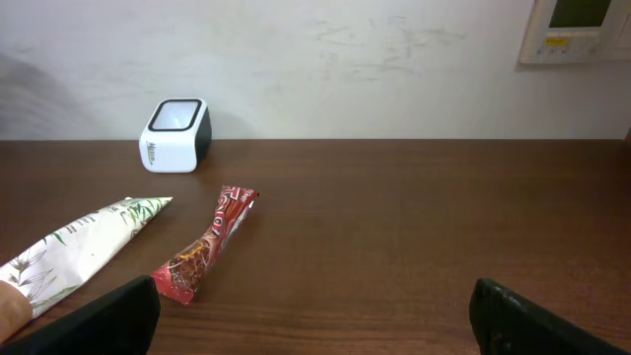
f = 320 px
Prompt: Could you work out how far sideways the hand must move to line up with the snack at (178, 276)?
a) 129 mm left
b) 129 mm right
Response: a)

Prompt: how far is the snack at (178, 276) in front of gripper along the direction its pointing
a) 349 mm
b) 164 mm
Response: b)

